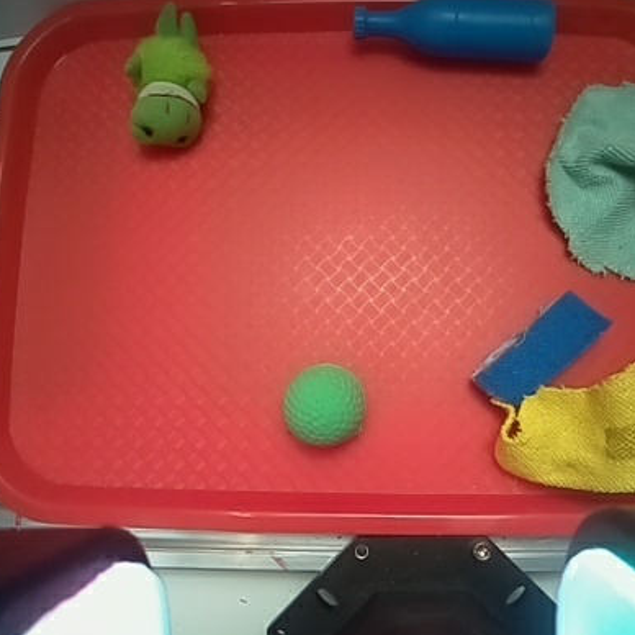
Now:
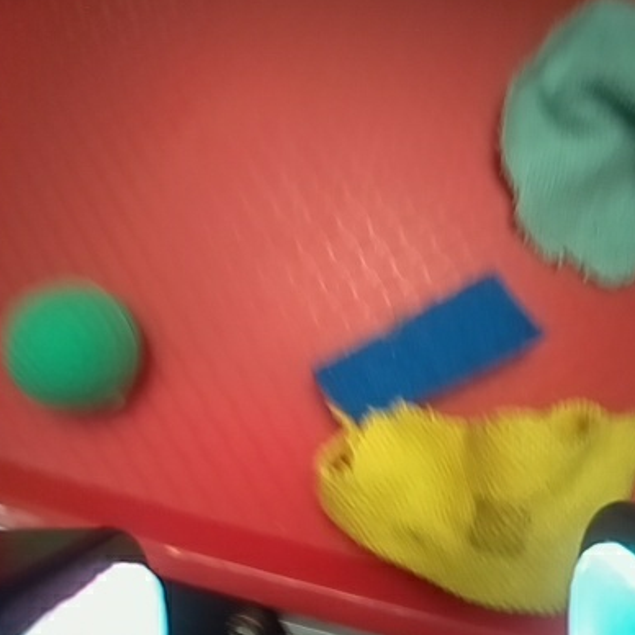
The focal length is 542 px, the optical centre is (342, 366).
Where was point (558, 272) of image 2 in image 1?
[605, 280]
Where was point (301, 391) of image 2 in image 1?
[463, 396]
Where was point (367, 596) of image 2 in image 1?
[545, 512]
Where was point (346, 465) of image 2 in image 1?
[518, 431]
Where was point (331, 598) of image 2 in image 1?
[523, 519]
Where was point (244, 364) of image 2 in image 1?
[421, 387]
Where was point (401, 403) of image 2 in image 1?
[540, 386]
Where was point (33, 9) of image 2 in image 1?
[201, 178]
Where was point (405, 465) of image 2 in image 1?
[553, 423]
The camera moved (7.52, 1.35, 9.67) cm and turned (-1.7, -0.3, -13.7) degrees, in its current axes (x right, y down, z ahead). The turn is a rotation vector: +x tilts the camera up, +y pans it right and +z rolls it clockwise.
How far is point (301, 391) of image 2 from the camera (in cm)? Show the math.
In image 1: (463, 396)
Lens distortion: small
Without the rotation = (463, 396) rotated by (1.7, 0.3, 13.7) degrees = (457, 408)
Disparity in x = 457 - 301 = 156 px
Pixels from centre = 457 - 342 = 115 px
Depth = (focal length · move right - pixels from centre · move ahead) / disparity = (542 · 7.52 - 115 · 9.67) / 156 = (4075.84 - 1112.05) / 156 = 2963.79 / 156 = 19.0 cm
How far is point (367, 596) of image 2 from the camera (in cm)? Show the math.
In image 1: (545, 512)
Lens distortion: small
Without the rotation = (545, 512) rotated by (1.7, 0.3, 13.7) degrees = (508, 539)
Disparity in x = 508 - 367 = 141 px
Pixels from centre = 508 - 342 = 166 px
Depth = (focal length · move right - pixels from centre · move ahead) / disparity = (542 · 7.52 - 166 · 9.67) / 141 = (4075.84 - 1605.22) / 141 = 2470.62 / 141 = 17.5 cm
